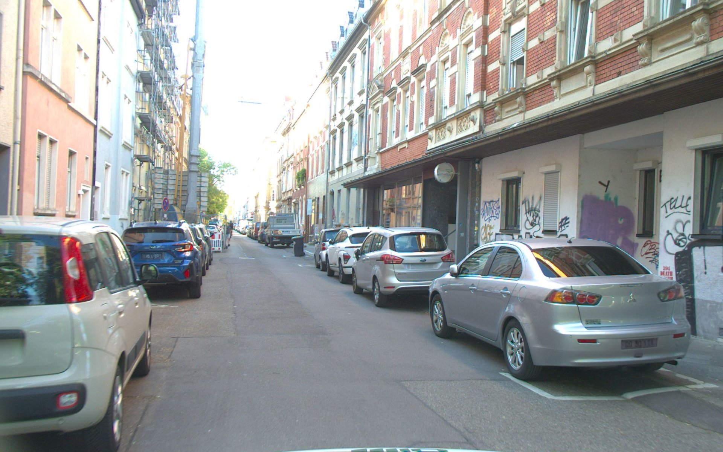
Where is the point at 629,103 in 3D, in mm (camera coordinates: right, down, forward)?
(4140, -1784, 9606)

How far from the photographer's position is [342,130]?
39133 millimetres

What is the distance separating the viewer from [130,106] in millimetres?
30102

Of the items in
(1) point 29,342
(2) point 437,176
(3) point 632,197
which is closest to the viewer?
(1) point 29,342

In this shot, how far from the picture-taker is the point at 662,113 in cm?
1026

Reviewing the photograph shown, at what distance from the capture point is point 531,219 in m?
14.5

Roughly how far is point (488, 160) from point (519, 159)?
182cm

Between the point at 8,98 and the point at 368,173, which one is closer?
the point at 8,98

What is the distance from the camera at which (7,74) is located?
1387 cm

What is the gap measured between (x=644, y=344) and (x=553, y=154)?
26.9ft

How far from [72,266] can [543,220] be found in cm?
1170

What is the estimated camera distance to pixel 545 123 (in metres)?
11.7

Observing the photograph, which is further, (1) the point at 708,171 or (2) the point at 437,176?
(2) the point at 437,176

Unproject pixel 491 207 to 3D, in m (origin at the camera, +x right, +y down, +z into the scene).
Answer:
(3.42, -0.39, 16.66)

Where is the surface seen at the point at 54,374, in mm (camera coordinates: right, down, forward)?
(-1820, 842, 3530)

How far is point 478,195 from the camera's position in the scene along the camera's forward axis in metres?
17.6

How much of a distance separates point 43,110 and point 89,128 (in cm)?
613

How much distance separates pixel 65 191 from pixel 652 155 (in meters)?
16.5

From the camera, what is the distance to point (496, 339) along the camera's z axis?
24.5ft

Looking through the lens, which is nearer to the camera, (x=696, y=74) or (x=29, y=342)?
(x=29, y=342)

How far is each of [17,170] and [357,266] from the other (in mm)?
8338

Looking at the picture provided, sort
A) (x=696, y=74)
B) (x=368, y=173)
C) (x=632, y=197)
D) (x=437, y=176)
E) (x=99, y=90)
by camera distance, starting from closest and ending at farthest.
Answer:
(x=696, y=74) < (x=632, y=197) < (x=437, y=176) < (x=99, y=90) < (x=368, y=173)

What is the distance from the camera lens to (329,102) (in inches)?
1807
